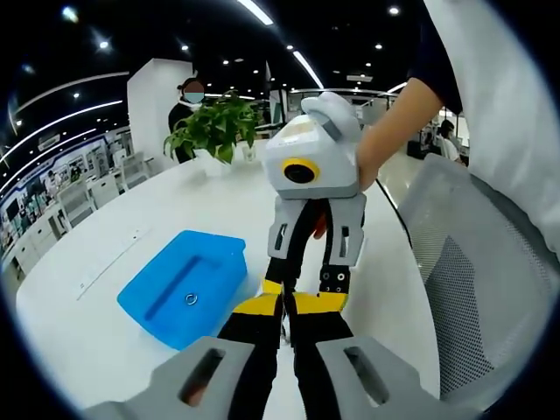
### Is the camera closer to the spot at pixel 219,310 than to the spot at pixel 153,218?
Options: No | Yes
Yes

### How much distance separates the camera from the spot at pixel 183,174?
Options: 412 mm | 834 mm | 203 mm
834 mm

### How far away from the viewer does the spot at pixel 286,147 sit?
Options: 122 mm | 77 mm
122 mm

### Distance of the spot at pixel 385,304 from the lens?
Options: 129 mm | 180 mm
180 mm

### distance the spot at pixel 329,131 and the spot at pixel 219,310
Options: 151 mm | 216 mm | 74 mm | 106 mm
216 mm

